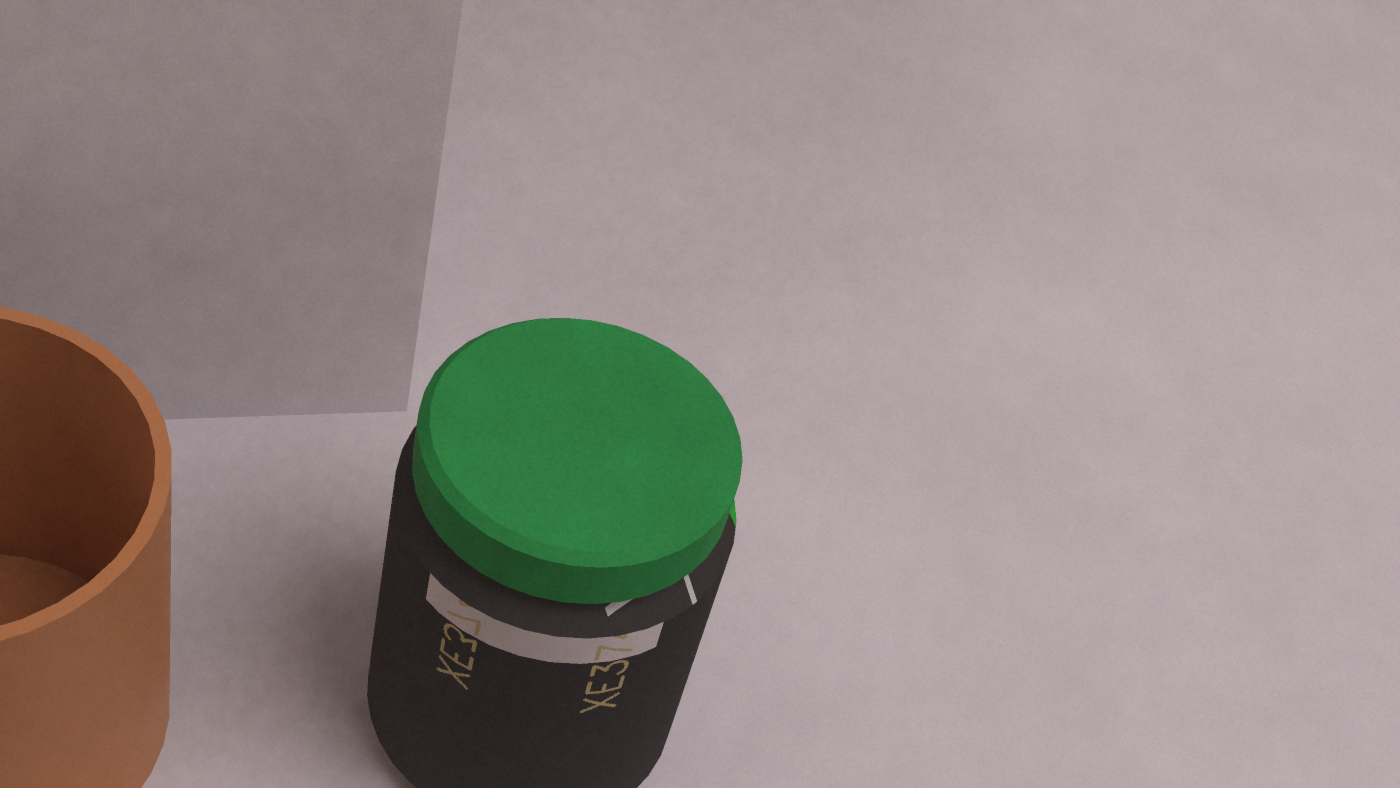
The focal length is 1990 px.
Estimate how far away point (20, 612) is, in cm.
42.7
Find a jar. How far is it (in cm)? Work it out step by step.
Position in the image: (550, 559)
Edge pixels: (387, 538), (719, 583)
Apparent span = √((719 − 387)² + (583 − 538)²) = 335 px
True span ≈ 6.4 cm
Distance = focal length × true span / apparent span = 1990 × 6.4 / 335 = 38.0 cm
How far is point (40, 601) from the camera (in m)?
0.430
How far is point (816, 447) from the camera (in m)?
0.512
